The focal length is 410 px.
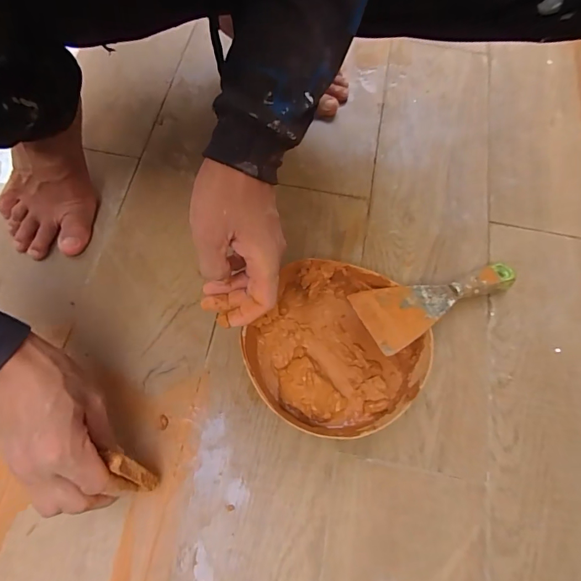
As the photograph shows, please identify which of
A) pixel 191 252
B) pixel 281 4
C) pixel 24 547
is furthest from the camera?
pixel 191 252

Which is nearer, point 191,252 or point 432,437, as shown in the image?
point 432,437

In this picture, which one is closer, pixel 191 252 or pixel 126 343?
pixel 126 343

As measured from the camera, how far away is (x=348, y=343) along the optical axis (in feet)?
1.464

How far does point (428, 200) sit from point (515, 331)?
19.0 cm

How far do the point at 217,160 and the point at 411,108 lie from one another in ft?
1.330

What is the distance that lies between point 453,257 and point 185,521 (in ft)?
1.329

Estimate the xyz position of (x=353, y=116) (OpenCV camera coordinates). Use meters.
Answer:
(0.087, -0.241, 0.567)

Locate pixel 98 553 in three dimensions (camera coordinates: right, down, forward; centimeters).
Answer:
(-17.2, 23.5, 36.6)

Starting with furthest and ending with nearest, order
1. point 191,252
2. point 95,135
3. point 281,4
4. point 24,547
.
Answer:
point 95,135, point 191,252, point 24,547, point 281,4

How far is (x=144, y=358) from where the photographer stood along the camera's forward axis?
430 mm

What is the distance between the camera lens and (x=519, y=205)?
1.768ft

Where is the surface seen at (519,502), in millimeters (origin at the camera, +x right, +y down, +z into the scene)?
(221, 204, 395)

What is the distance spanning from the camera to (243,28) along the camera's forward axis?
0.272m

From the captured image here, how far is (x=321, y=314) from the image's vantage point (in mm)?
455

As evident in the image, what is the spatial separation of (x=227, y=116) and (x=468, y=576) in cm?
44.1

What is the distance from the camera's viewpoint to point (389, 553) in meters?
0.378

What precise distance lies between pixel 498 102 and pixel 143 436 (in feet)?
2.102

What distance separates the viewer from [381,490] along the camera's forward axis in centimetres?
39.6

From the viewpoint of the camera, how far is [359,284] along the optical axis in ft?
1.509

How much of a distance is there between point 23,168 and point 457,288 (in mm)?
492

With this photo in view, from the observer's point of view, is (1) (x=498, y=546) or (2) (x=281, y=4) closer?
(2) (x=281, y=4)

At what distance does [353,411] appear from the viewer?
1.368ft
